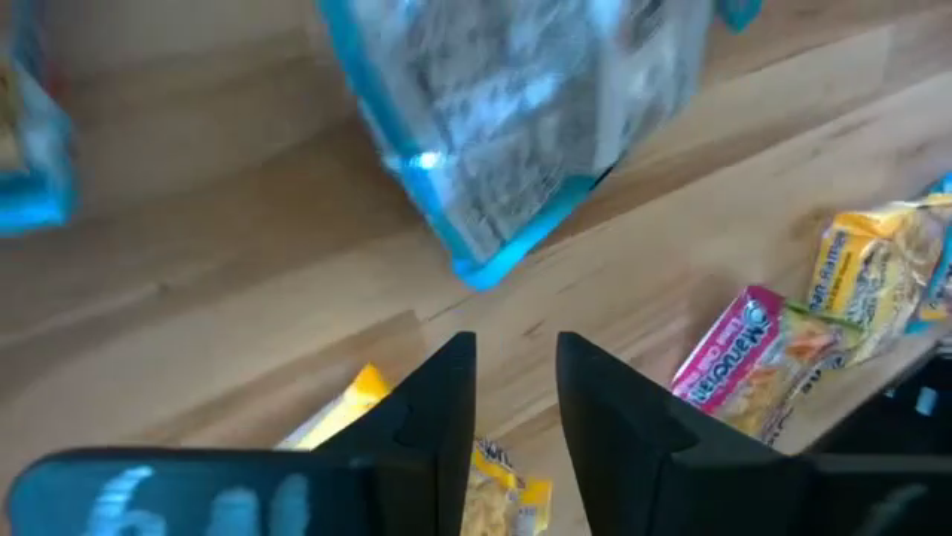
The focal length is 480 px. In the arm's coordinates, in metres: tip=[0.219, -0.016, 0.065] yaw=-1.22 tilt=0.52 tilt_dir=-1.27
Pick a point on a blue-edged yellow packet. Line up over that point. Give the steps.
Blue-edged yellow packet: pixel (507, 498)
Going straight down, the gripper lands at: (396, 254)
Error right in the image ≈ 0.033 m
Error up in the image ≈ -0.110 m
Image right, in the arm's axes = (cos(yaw), sin(yaw)) = (cos(-1.22), sin(-1.22)) = (0.344, -0.939)
Image up, in the arm's axes = (-sin(yaw), cos(yaw)) = (0.939, 0.344)
Move = error right * image right + error up * image up = 0.033 * (0.344, -0.939) + (-0.110) * (0.939, 0.344) = (-0.092, -0.069) m
Target = tip + move = (0.219, -0.016) + (-0.092, -0.069) = (0.127, -0.085) m
Distance to move = sqrt((-0.092)^2 + (-0.069)^2) = 0.115 m
Lined up already (within 0.02 m)? 0.115 >= 0.02, so no
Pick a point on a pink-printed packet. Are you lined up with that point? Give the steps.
Pink-printed packet: pixel (768, 343)
Going straight down, the gripper lands at: (396, 254)
Error right in the image ≈ 0.202 m
Error up in the image ≈ -0.078 m
Image right, in the arm's axes = (cos(yaw), sin(yaw)) = (cos(-1.22), sin(-1.22)) = (0.344, -0.939)
Image up, in the arm's axes = (-sin(yaw), cos(yaw)) = (0.939, 0.344)
Move = error right * image right + error up * image up = 0.202 * (0.344, -0.939) + (-0.078) * (0.939, 0.344) = (-0.004, -0.217) m
Target = tip + move = (0.219, -0.016) + (-0.004, -0.217) = (0.215, -0.233) m
Distance to move = sqrt((-0.004)^2 + (-0.217)^2) = 0.217 m
Lined up (within 0.02 m)? 0.217 >= 0.02, so no
